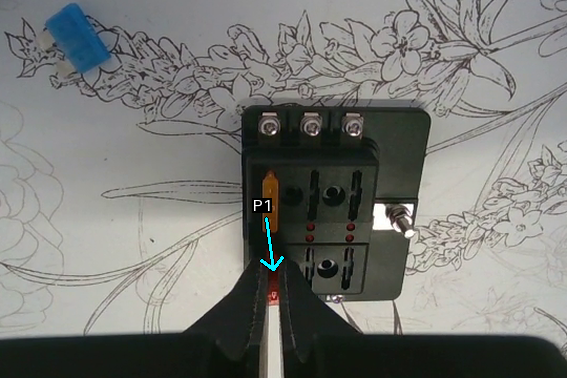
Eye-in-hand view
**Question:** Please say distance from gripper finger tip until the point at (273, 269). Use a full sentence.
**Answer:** Measured from the fingertips, the point at (273, 269) is 2.1 cm away.

